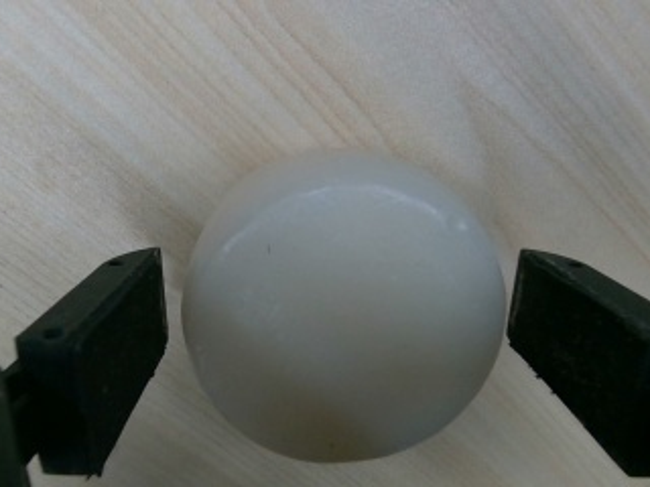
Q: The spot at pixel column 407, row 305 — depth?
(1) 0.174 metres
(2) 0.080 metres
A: (2)
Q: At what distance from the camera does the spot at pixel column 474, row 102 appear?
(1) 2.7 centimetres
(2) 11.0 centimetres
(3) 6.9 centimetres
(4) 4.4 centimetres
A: (2)
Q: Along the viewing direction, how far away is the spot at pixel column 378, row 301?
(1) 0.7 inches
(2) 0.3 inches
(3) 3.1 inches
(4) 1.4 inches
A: (3)
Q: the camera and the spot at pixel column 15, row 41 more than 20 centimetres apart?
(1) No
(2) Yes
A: (1)
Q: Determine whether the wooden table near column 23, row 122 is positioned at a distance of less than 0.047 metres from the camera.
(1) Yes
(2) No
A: (2)
